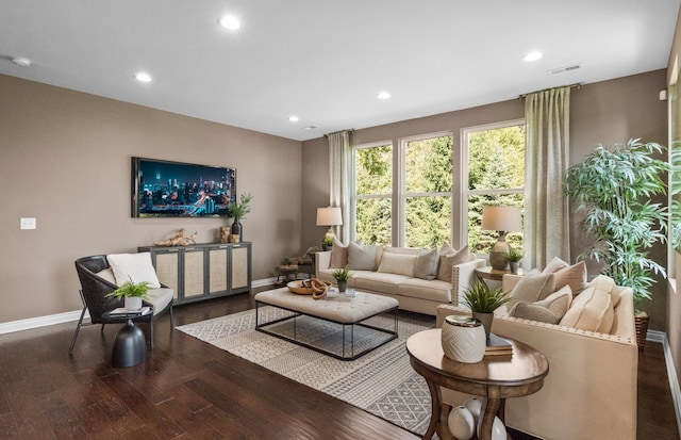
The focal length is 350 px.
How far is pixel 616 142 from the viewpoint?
3799 mm

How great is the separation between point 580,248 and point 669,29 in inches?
87.0

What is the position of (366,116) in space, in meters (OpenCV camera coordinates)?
(0.40, -1.58, 5.38)

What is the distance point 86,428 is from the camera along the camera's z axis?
2061 millimetres

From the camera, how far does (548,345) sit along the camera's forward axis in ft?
6.00

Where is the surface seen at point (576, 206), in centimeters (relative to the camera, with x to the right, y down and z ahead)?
(267, -16, 398)

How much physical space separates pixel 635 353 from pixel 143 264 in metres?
4.26

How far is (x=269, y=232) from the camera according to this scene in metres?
6.45

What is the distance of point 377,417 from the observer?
7.20ft

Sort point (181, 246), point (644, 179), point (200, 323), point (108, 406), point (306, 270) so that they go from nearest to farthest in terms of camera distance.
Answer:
point (108, 406) < point (644, 179) < point (200, 323) < point (181, 246) < point (306, 270)

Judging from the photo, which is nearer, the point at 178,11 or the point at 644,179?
the point at 178,11

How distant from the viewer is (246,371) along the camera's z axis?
2.82 m

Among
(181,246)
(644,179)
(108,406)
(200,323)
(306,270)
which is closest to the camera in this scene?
(108,406)

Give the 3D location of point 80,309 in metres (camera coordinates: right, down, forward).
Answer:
(-3.17, 1.09, 4.29)

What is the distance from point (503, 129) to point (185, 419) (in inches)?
184

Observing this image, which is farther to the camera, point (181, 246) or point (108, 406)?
point (181, 246)

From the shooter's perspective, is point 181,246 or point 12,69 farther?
point 181,246

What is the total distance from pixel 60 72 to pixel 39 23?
1.11 m

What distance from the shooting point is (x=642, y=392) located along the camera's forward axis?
2.54m

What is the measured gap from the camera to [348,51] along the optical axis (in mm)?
3203

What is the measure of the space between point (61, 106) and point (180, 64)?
1.83 m

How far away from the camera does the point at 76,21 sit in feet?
8.89

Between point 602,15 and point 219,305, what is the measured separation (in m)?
5.10
